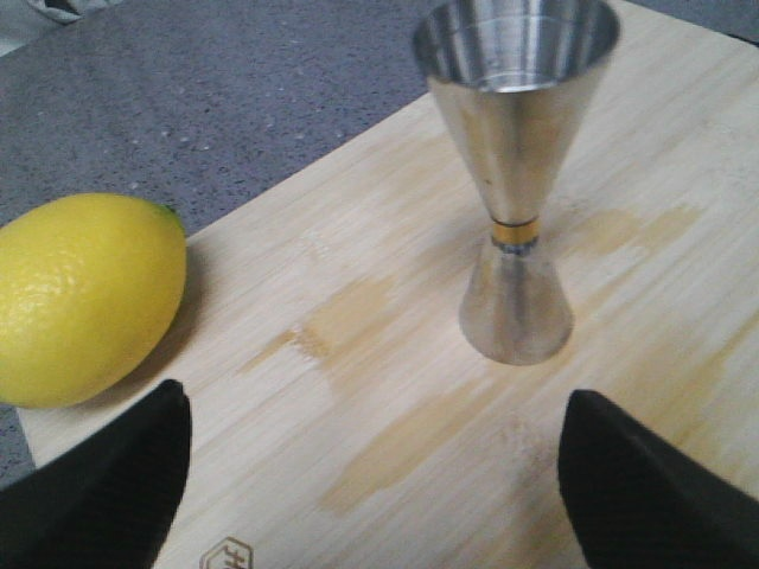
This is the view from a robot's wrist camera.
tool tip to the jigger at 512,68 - 9.5 centimetres
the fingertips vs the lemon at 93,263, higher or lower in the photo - lower
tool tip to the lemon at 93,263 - 12.2 centimetres
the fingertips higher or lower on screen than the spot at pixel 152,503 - higher
